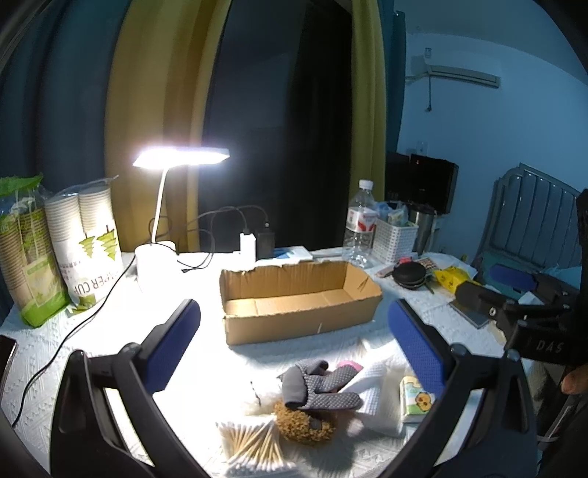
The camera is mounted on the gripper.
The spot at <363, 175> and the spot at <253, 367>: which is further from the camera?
spot at <363, 175>

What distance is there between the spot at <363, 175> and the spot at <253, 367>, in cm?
101.8

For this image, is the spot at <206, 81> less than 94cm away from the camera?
Yes

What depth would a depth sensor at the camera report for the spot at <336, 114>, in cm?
100.3

